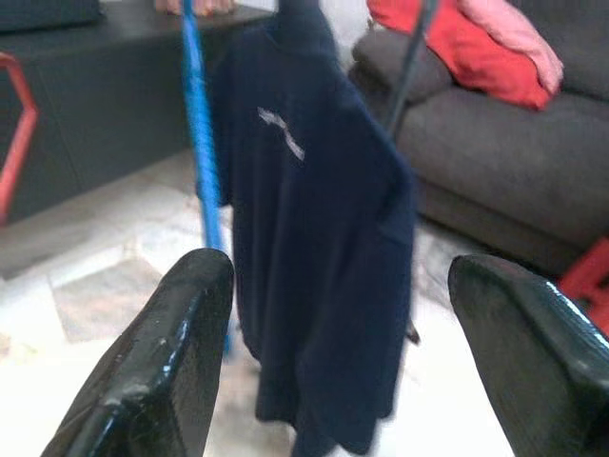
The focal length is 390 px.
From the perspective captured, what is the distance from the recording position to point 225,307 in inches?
3.60

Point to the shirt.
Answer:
(314, 220)

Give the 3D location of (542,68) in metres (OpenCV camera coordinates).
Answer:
(0.593, -0.408, 0.978)

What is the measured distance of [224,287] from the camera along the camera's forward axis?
89mm

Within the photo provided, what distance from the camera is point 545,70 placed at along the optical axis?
977 mm

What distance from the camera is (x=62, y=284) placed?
3.130ft

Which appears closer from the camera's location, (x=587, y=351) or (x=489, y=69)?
(x=587, y=351)

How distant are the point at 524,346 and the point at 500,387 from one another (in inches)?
0.51

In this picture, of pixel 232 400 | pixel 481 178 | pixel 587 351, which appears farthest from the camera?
pixel 481 178

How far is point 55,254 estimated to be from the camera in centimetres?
101.7

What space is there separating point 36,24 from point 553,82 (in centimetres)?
121.4

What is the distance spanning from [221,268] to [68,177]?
97.0 centimetres

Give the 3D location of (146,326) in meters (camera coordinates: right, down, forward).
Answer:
(-0.027, 0.016, 0.065)

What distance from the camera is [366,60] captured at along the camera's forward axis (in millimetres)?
1042

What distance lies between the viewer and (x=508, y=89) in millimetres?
979

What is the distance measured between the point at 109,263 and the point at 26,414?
38.4cm

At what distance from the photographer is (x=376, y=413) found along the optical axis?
0.331 meters

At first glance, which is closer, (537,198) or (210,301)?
(210,301)
